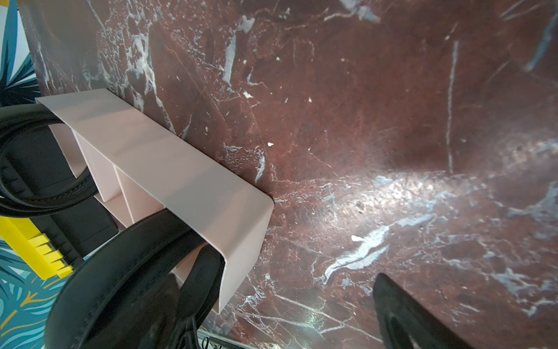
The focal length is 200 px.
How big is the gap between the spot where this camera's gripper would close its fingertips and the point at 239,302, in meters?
0.318

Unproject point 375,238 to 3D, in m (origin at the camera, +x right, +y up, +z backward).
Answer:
(0.078, -0.048, -0.151)

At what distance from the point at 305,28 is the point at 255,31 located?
3.6cm

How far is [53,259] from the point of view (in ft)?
1.621

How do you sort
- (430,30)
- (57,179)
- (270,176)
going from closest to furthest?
(430,30), (270,176), (57,179)

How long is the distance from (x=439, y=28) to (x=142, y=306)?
164mm

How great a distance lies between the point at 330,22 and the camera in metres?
0.108

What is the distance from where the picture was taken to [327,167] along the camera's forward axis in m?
0.146

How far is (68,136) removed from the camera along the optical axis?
262 mm

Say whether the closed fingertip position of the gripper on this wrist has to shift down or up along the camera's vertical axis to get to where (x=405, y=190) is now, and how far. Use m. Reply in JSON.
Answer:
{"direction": "up", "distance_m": 0.039}

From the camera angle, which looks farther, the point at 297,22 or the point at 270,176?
the point at 270,176

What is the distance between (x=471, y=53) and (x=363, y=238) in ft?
0.399

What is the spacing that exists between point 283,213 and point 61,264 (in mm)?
669

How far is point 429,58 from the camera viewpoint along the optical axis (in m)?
0.093

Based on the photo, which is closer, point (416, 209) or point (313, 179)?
point (416, 209)

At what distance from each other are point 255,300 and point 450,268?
27.3cm

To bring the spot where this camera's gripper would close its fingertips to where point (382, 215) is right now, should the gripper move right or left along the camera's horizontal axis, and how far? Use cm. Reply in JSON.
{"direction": "right", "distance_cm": 7.7}

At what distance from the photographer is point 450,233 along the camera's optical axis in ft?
0.399

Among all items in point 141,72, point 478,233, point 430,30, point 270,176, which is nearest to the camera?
point 430,30

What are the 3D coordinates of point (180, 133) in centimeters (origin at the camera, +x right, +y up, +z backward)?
(-10.7, 4.1, -22.5)

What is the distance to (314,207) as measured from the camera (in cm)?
17.0

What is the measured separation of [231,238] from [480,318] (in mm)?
182

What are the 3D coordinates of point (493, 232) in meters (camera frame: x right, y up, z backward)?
(0.123, -0.032, -0.110)

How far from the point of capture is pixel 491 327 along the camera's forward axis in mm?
134

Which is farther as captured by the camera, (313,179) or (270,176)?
(270,176)

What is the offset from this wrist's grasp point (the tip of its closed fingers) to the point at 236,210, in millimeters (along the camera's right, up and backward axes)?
(-33, 20, -75)

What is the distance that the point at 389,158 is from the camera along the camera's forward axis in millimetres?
121
